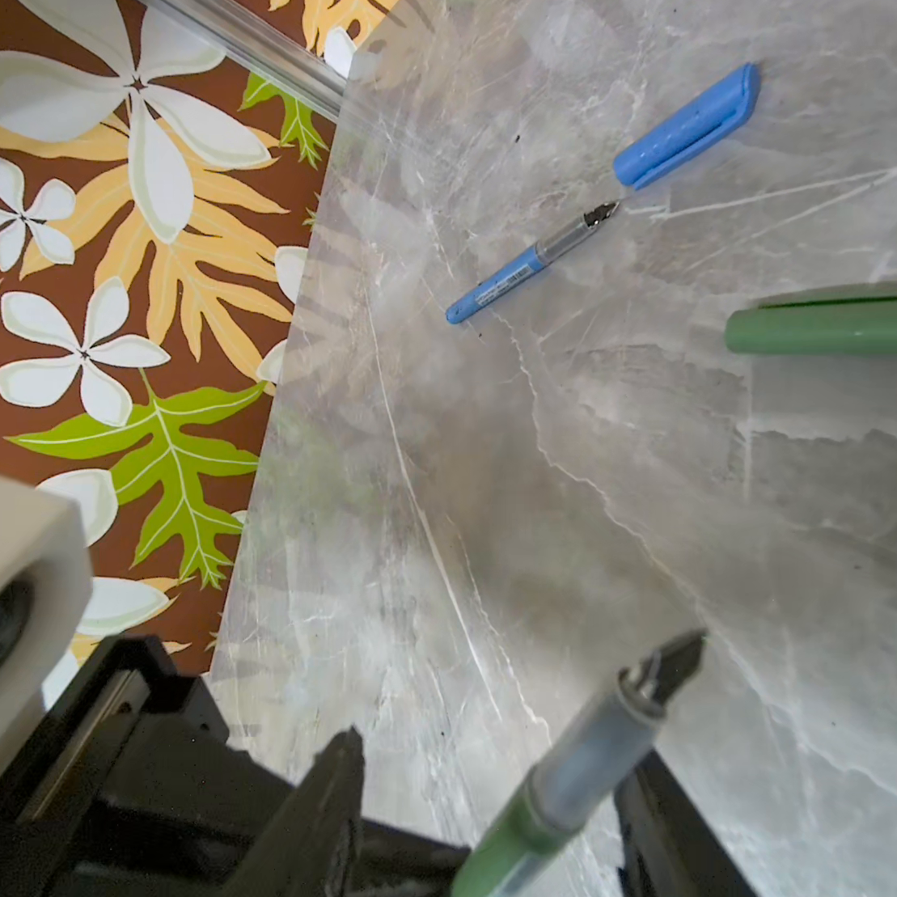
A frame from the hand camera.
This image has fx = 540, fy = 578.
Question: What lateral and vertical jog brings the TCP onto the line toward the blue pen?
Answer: 1 inch to the right and 2 inches up

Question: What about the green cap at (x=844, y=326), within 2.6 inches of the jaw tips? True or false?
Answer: false

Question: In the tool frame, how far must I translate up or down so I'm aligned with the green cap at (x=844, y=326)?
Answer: 2 inches up

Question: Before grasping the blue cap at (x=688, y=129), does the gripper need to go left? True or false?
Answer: false

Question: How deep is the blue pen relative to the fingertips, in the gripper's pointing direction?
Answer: approximately 9 inches

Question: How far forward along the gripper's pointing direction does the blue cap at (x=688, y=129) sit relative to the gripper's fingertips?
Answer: approximately 7 inches

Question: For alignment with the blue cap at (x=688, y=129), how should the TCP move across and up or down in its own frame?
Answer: 3 inches right, 4 inches up

